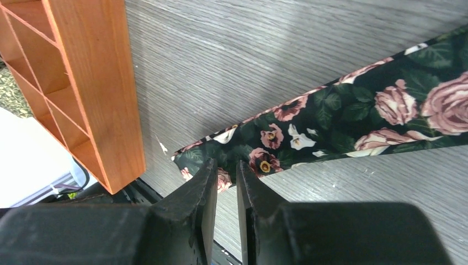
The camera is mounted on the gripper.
Input: Gripper needs to go left or right to reach the fabric at pixel (391, 110)?
Output: right
Input: Find the distance between the fabric at pixel (391, 110) and the camera.
Output: about 0.088 meters
